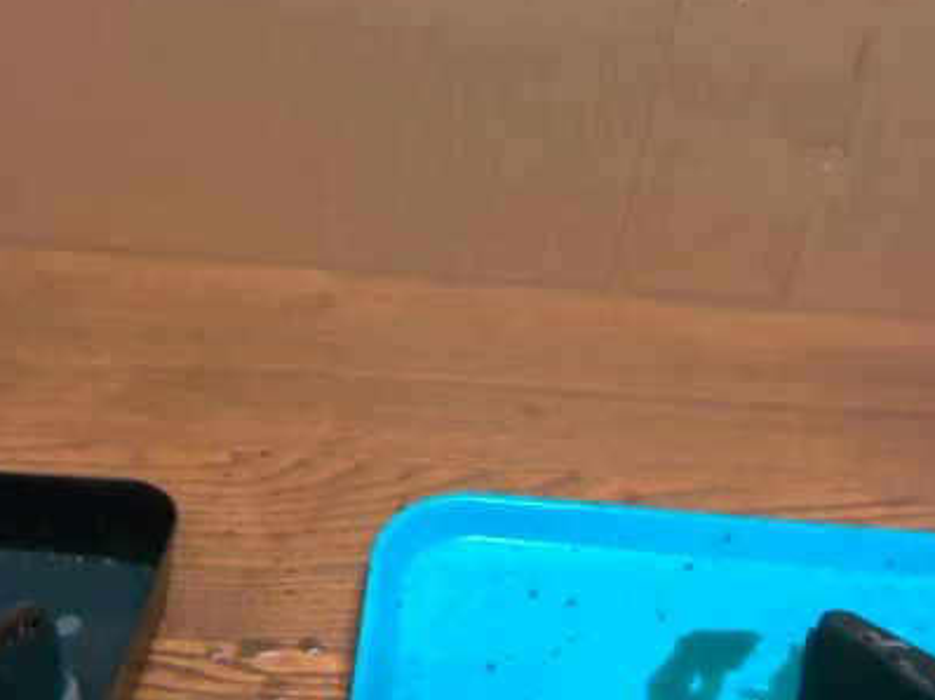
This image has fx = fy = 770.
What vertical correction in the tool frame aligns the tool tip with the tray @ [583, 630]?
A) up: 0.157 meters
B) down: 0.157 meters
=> B)
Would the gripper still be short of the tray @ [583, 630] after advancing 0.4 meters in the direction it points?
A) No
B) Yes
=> A)
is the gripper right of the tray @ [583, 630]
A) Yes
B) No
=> B)
